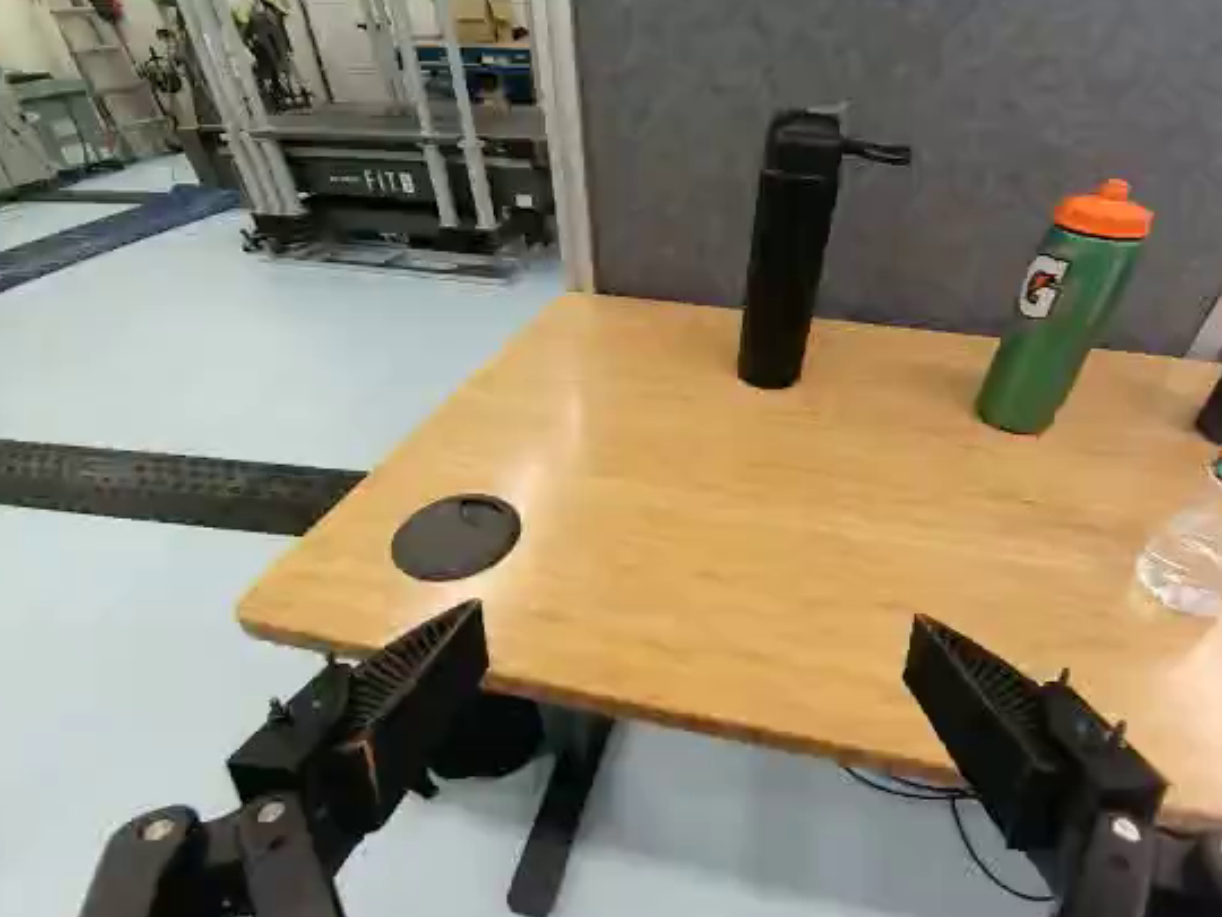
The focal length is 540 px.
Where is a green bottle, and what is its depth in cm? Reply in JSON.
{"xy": [1085, 261], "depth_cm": 44.4}
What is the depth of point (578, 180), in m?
0.732
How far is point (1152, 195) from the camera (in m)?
0.623
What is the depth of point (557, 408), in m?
0.585
